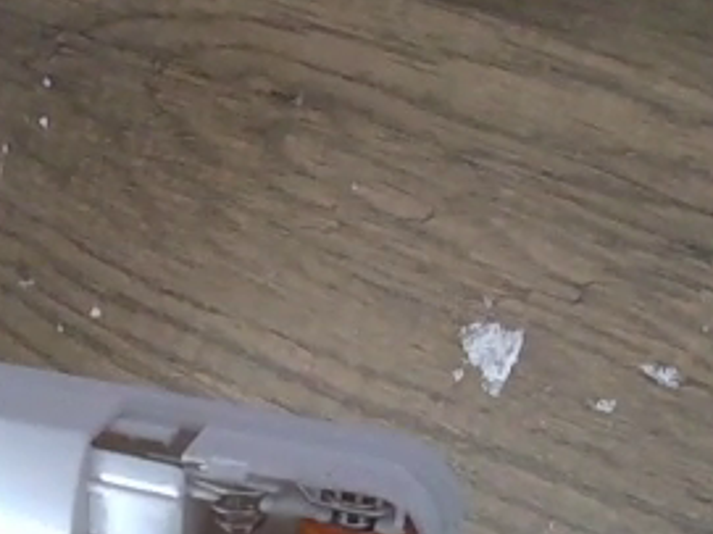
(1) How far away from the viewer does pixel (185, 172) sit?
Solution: It's 303 millimetres away.
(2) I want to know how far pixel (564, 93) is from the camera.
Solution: Close to 275 millimetres.
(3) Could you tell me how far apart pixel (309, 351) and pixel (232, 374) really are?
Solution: Roughly 25 millimetres.
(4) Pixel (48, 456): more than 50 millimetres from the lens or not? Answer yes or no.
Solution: yes
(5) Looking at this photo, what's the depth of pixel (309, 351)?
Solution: Looks like 300 millimetres.
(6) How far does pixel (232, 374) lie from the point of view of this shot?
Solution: Looks like 307 millimetres.
